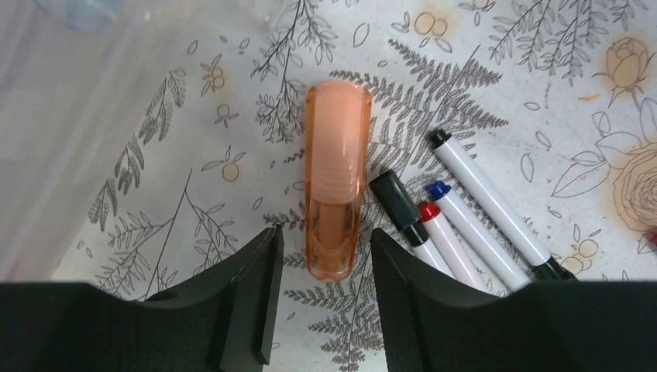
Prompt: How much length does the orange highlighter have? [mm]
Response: ~85 millimeters.

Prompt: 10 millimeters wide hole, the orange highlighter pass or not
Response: No.

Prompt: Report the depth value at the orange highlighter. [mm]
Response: ~132 millimeters.

